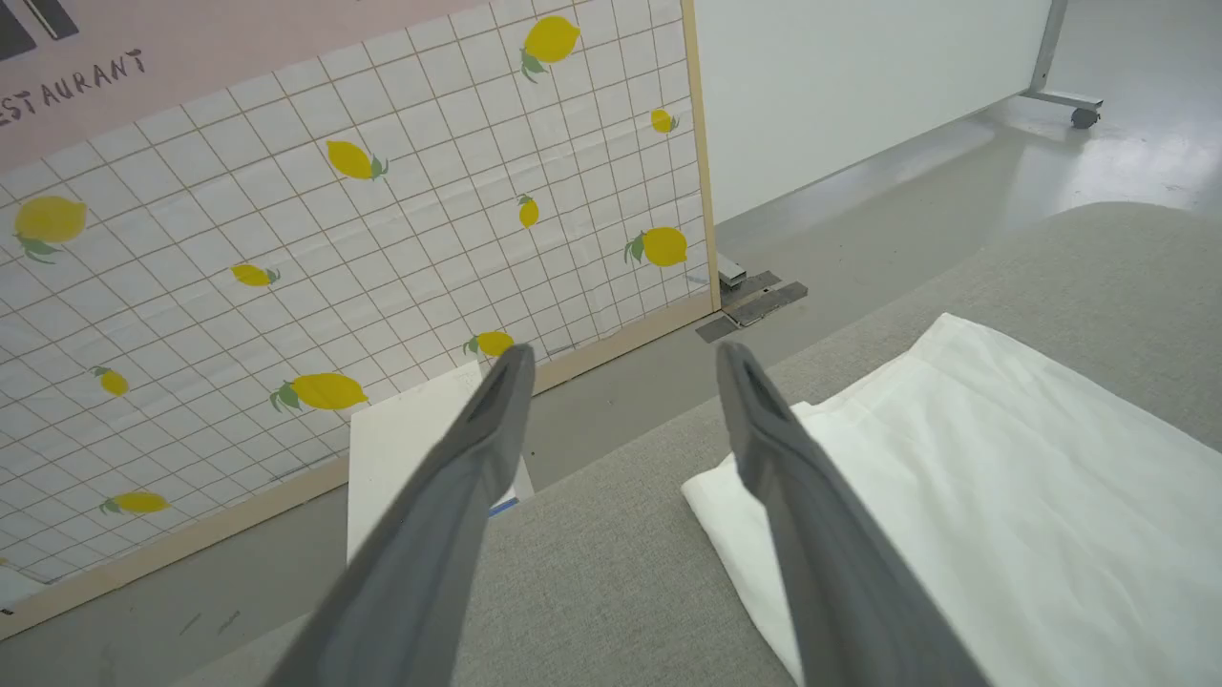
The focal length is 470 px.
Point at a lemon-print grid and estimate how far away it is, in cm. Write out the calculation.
Position in the image: (413, 265)
Edges: (261, 77), (384, 397)
Apparent span = √((384 − 261)² + (397 − 77)²) = 343 px
Actual span ≈ 47.7 cm
Distance from the camera = focal length × actual span ÷ apparent span = 470 × 47.7 ÷ 343 = 65.4 cm
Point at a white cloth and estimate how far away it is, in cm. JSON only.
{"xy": [1037, 492], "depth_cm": 25.2}
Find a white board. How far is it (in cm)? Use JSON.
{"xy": [833, 74], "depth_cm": 94.2}
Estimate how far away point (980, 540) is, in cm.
24.2
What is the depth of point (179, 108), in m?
0.47
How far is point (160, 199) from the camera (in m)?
0.51
